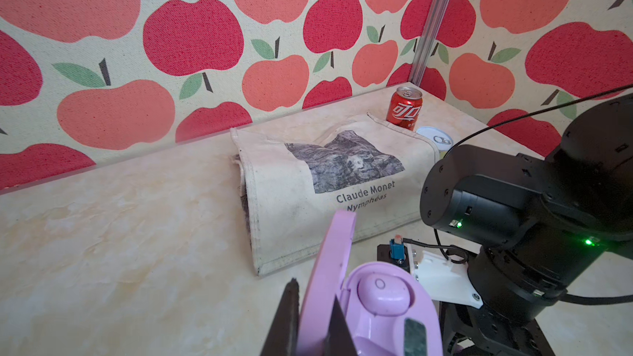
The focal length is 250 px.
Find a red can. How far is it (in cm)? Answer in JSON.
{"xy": [407, 98], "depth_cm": 51.4}
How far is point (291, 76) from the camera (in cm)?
64.9
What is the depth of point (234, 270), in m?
0.347
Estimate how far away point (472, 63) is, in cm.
73.7
